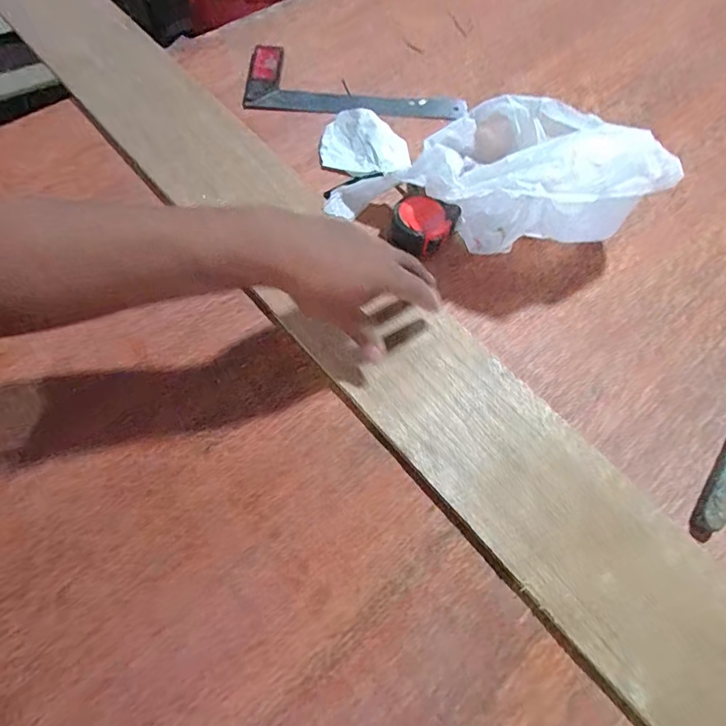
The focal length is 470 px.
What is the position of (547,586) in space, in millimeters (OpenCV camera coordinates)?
(150, 181, 379)

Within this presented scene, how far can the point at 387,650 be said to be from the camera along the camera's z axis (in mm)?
360

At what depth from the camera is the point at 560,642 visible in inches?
14.56

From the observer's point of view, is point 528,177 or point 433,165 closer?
point 528,177

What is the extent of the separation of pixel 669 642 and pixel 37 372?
0.599m

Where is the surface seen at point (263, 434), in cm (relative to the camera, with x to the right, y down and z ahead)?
(-9.2, 6.6, 43.1)

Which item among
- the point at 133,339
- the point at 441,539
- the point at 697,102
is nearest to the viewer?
the point at 441,539

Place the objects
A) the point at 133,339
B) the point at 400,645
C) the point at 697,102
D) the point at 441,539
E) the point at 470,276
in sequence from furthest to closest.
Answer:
the point at 697,102
the point at 470,276
the point at 133,339
the point at 441,539
the point at 400,645

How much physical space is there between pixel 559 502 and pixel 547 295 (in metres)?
0.229

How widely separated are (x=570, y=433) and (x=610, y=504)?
6.8cm

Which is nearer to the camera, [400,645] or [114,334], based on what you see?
[400,645]

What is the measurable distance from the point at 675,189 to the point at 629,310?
0.216m

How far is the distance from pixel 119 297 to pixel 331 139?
37.9 cm

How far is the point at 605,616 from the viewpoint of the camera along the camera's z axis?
1.222 ft

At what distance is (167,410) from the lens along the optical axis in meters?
0.440

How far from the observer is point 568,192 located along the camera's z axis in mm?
430

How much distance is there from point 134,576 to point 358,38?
2.560 ft

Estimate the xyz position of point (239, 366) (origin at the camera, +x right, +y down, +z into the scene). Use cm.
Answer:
(-12.2, 0.4, 46.2)

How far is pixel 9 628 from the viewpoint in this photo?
358 mm

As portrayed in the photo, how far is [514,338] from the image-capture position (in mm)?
492

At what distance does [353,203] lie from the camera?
1.808 feet

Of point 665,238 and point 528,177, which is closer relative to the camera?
point 528,177

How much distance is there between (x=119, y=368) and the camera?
0.458 m
